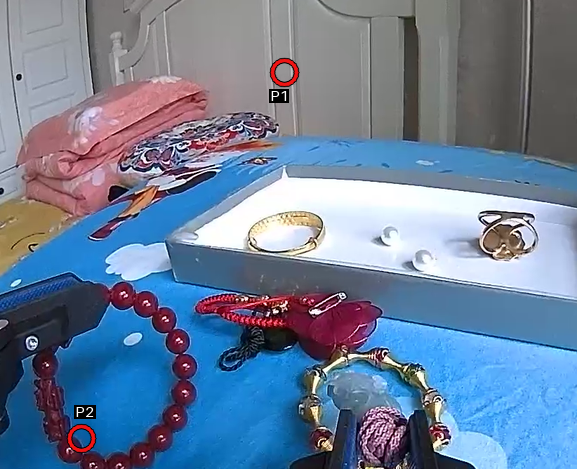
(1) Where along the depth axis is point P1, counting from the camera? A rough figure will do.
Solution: Its depth is about 45 inches.
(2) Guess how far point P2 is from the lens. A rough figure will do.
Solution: 7 inches from the camera.
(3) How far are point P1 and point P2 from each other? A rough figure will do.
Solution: They're about 44 inches apart.
